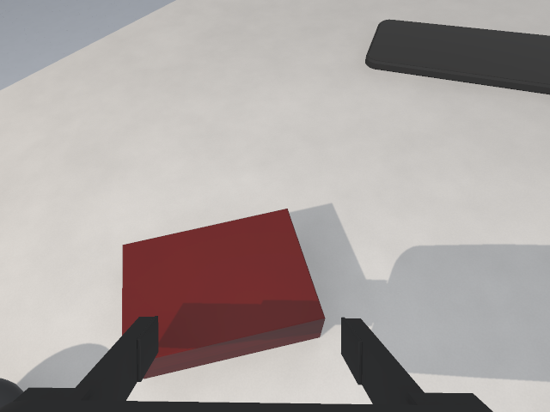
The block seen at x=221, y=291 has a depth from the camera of 165 mm.
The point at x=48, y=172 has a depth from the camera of 255 mm.
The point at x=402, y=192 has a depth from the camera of 235 mm.
